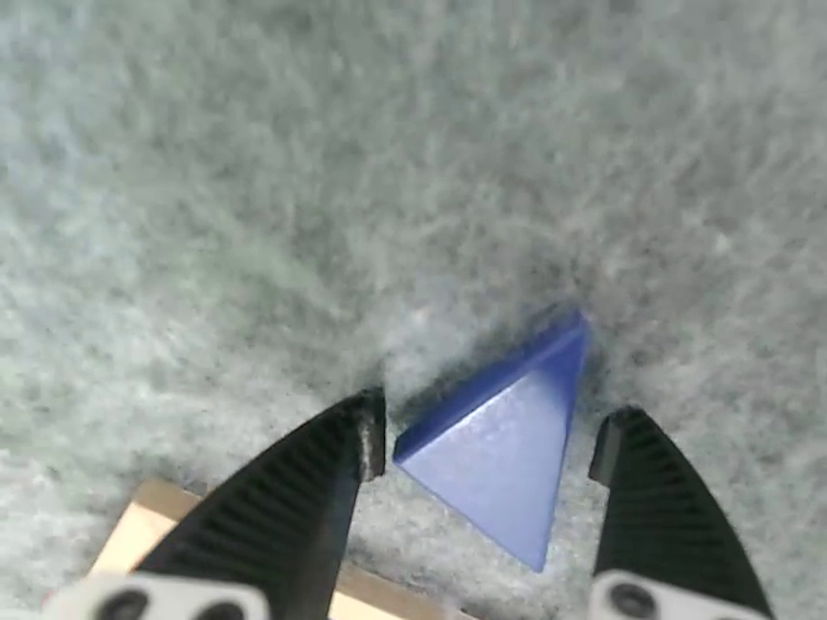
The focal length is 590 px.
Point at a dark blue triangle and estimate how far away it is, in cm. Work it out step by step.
Position in the image: (511, 472)
Edges: (423, 414), (566, 443)
Size in the image = sqrt((566 - 423)^2 + (443 - 414)^2) = 146 px
Real size: about 2.9 cm
Depth = focal length * real size / size in the image = 590 * 2.9 / 146 = 11.7 cm
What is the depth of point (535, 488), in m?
0.124
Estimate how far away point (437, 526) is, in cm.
14.2
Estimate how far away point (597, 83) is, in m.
0.090
